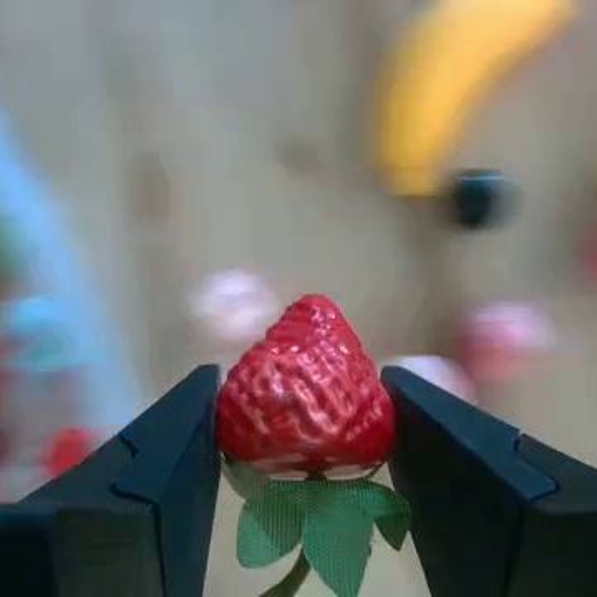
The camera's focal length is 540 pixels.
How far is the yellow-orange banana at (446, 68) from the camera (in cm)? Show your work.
True size: about 3.7 cm
Endpoints: (404, 35), (481, 95)
Size in the image = sqrt((481 - 404)^2 + (95 - 35)^2) = 98 px
Distance from the camera = focal length * true size / size in the image = 540 * 3.7 / 98 = 20.4 cm
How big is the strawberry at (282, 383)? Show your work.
True size: about 2.7 cm
Endpoints: (224, 383), (380, 383)
Size in the image = 380 - 224 = 156 px
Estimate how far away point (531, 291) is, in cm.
21.3
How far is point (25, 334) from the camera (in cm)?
21.0
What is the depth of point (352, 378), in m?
0.090
